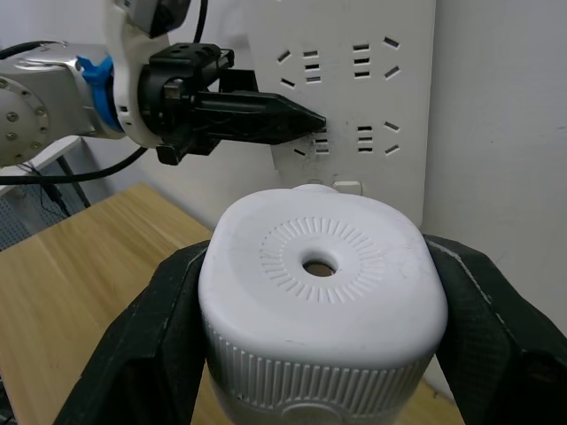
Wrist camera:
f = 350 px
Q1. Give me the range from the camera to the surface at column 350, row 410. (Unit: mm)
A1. 68 mm

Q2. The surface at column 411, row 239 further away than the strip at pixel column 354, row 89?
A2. no

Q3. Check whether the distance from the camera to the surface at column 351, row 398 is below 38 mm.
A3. no

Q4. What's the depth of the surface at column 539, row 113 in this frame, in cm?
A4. 16.3 cm

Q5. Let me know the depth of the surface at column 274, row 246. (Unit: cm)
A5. 8.4 cm

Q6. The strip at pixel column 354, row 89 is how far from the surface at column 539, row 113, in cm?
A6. 9.0 cm

